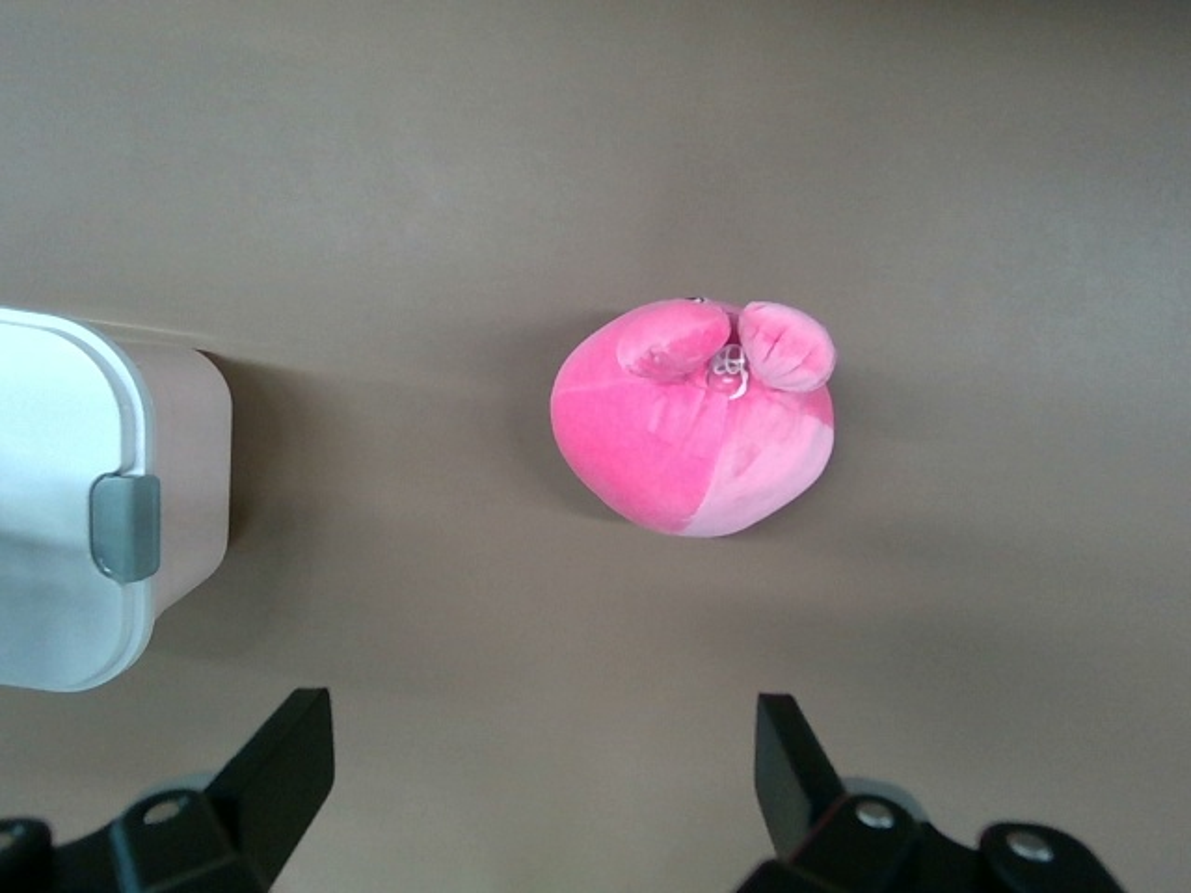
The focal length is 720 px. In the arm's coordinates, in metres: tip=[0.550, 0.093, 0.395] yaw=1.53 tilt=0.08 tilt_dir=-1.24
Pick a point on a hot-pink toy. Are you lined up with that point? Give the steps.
Hot-pink toy: pixel (693, 417)
Going straight down, the gripper lands at: (614, 478)
Error right in the image ≈ 0.045 m
Error up in the image ≈ 0.042 m
Image right, in the arm's axes = (cos(yaw), sin(yaw)) = (cos(1.53), sin(1.53)) = (0.041, 0.999)
Image up, in the arm's axes = (-sin(yaw), cos(yaw)) = (-0.999, 0.041)
Move = error right · image right + error up · image up = 0.045 · (0.041, 0.999) + 0.042 · (-0.999, 0.041) = (-0.040, 0.047) m
New position = tip + move = (0.550, 0.093) + (-0.040, 0.047) = (0.510, 0.140) m
Distance to move = √((-0.040)² + 0.047²) = 0.062 m
Lined up (within 0.02 m)? 0.062 ≥ 0.02, so no
